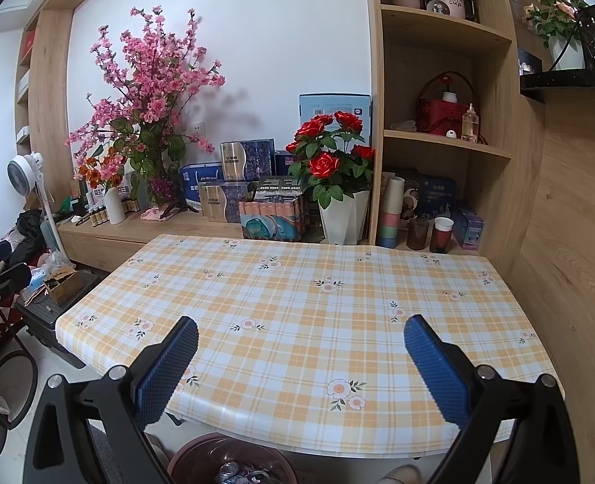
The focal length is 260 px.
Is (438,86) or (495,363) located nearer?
(495,363)

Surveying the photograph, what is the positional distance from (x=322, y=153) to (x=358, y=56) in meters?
0.546

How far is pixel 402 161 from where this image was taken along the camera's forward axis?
0.944 metres

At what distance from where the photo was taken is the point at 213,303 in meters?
0.561

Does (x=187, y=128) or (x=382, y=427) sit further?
(x=187, y=128)

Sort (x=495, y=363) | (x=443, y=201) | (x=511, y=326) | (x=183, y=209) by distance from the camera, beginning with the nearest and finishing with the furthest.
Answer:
(x=495, y=363)
(x=511, y=326)
(x=443, y=201)
(x=183, y=209)

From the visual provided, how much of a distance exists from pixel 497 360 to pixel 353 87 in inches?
39.91

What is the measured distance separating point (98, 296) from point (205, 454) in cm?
50.7

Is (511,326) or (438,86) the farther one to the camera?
(438,86)

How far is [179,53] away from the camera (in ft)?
2.942

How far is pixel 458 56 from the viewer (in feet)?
2.171

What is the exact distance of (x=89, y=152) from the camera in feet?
2.777

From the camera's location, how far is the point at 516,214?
589mm

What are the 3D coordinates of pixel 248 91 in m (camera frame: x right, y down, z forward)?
(-0.218, -0.660, 0.984)

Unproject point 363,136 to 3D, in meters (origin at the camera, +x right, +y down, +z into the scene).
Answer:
(0.244, -0.396, 0.892)

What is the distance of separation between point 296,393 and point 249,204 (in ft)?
1.991

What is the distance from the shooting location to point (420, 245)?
799 mm

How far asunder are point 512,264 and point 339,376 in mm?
736

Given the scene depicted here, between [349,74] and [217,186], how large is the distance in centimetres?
70.3

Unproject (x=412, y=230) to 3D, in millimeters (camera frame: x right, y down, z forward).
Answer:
(381, -38, 799)

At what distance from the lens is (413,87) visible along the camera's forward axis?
0.782 metres

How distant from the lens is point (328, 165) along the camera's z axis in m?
0.649

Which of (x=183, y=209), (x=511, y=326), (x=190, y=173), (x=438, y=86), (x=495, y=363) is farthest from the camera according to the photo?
(x=183, y=209)
